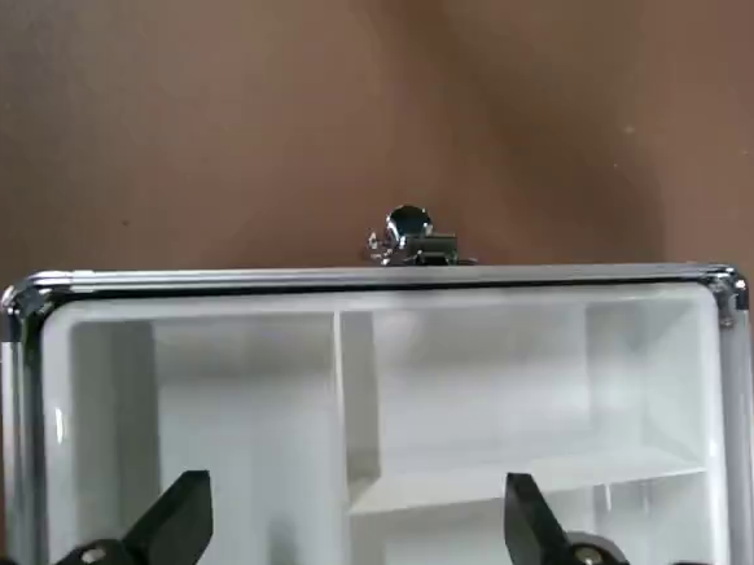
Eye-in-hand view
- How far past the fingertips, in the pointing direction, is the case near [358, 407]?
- 4 cm
